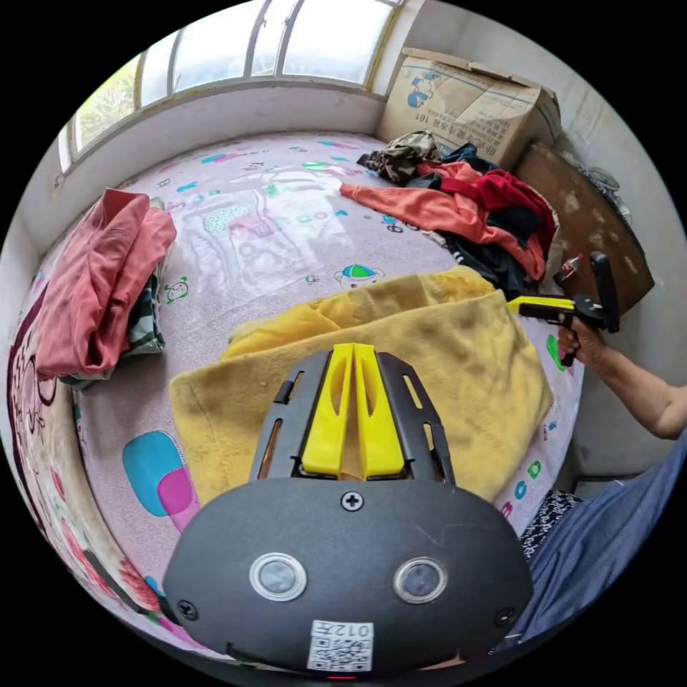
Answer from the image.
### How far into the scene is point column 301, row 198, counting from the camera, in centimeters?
Depth: 47.0 centimeters.

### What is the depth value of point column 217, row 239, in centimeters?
35.8 centimeters.

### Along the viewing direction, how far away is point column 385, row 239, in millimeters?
Somewhere near 448 millimeters.

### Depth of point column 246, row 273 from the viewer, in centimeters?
About 33.2 centimeters from the camera.

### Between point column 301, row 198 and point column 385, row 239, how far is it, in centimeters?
Looks like 27.2 centimeters.

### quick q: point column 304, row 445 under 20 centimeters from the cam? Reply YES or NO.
YES

